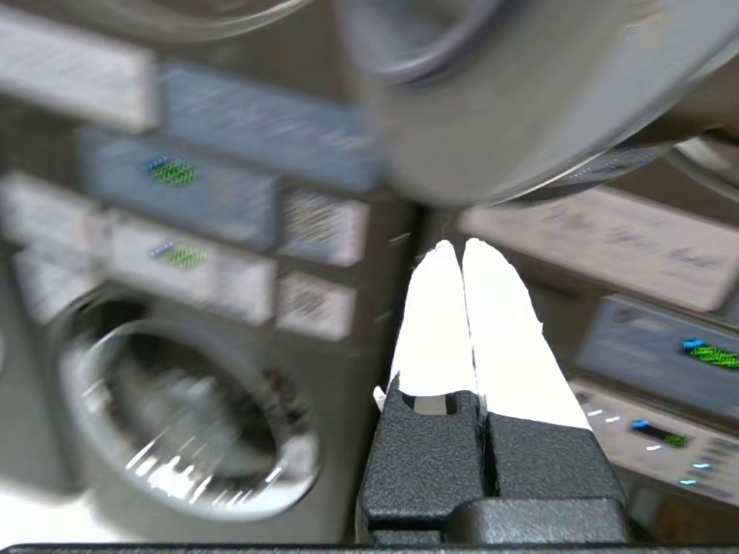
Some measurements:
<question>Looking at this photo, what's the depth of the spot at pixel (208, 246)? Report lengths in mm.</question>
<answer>739 mm.</answer>
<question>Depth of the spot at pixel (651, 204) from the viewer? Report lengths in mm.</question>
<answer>470 mm.</answer>
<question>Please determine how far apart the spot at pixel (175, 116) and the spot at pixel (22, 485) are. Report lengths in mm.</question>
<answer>1231 mm.</answer>
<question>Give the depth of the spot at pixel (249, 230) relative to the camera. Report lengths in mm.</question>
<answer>702 mm.</answer>
